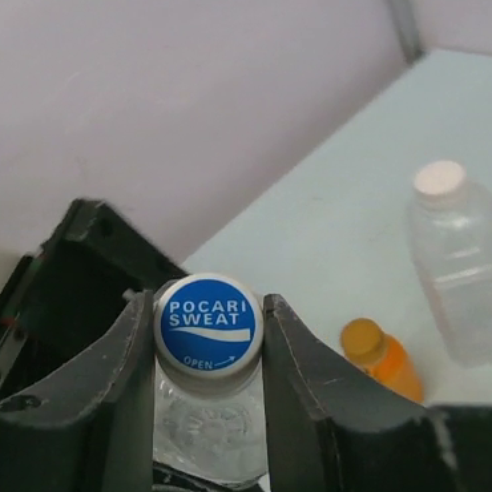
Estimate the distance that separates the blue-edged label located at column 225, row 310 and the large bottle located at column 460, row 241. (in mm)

About 348 millimetres apart.

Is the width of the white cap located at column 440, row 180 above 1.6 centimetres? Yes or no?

Yes.

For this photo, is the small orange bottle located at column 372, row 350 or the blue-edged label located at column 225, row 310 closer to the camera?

Looks like the blue-edged label.

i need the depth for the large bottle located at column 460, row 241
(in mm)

Maybe 415 millimetres.

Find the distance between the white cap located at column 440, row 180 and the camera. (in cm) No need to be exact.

It's roughly 40 centimetres from the lens.

